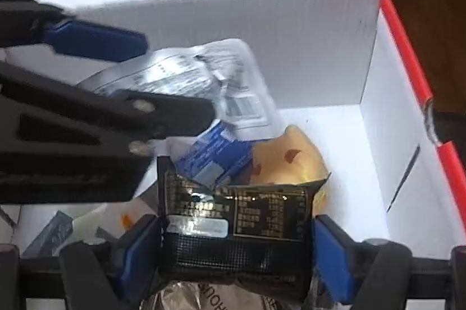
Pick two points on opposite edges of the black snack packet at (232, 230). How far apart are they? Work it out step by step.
Physical size ≈ 3.4 cm
Endpoints: (224, 284), (239, 186)
Size in pixels = √((239 − 224)² + (284 − 186)²) = 99 px
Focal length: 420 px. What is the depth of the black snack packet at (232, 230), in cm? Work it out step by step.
Depth = focal length × physical size / size in pixels = 420 × 3.4 / 99 = 14.4 cm
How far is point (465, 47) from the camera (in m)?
1.53
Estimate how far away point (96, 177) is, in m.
0.11
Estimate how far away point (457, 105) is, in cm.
135.0
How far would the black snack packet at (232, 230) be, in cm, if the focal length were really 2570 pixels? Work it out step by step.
Depth = focal length × physical size / size in pixels = 2570 × 3.4 / 99 = 88.3 cm
